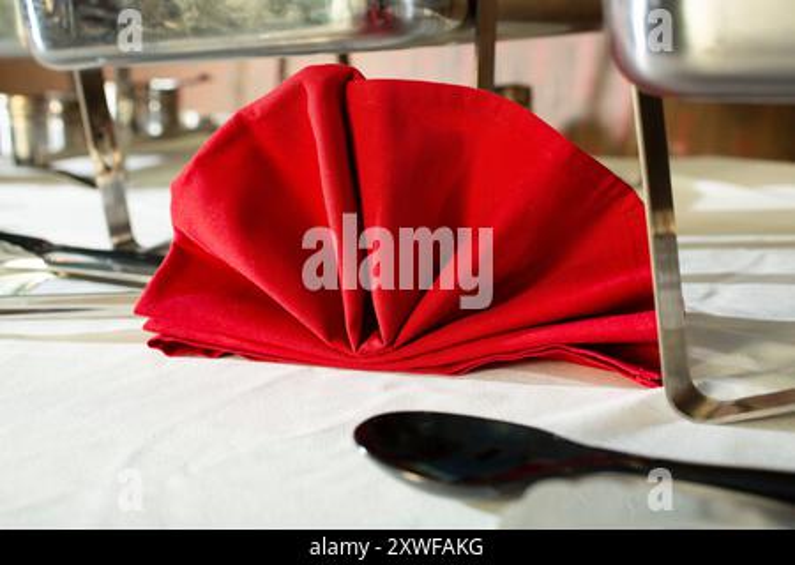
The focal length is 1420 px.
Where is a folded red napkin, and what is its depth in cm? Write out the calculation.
Pixel: (401, 235)
Opposite edges: (172, 214), (645, 256)
Size in pixels = sqrt((645 - 172)^2 + (256 - 214)^2) = 475 px
Real size: about 23.5 cm
Distance = focal length * real size / size in pixels = 1420 * 23.5 / 475 = 70.3 cm
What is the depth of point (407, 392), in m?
0.68
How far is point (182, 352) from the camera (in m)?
0.72
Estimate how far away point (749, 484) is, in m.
0.56
